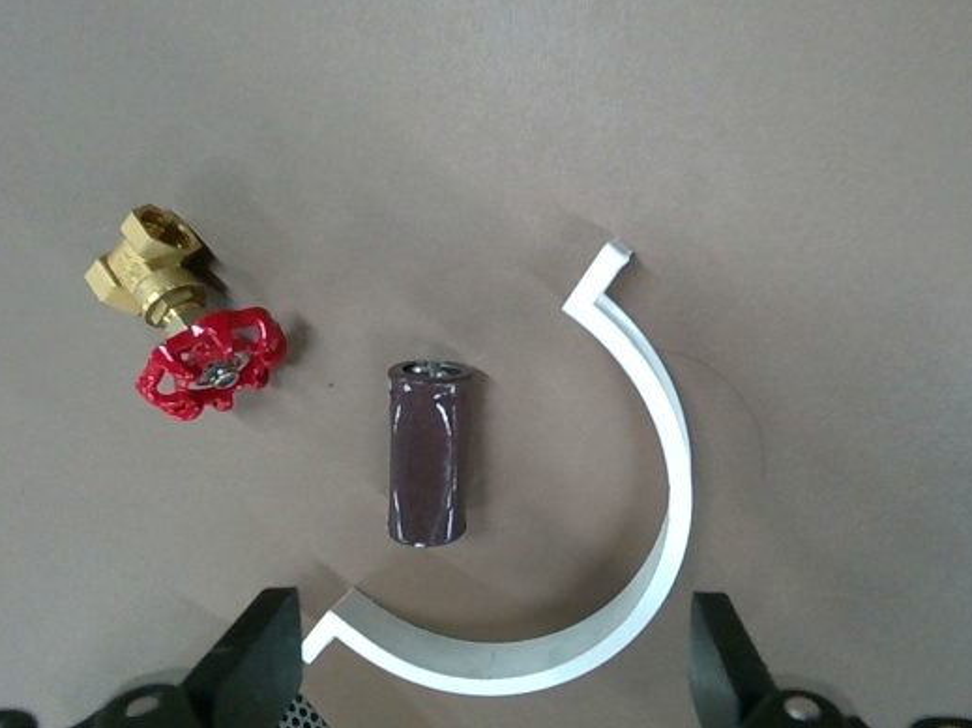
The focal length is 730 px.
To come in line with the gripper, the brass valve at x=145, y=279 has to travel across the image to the right.
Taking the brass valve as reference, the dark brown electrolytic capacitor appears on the right side in the photo.
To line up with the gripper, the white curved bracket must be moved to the right in this image.
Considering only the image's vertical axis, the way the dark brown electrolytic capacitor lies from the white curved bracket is up.
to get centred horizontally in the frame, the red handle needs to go right.
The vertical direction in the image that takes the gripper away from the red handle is down.
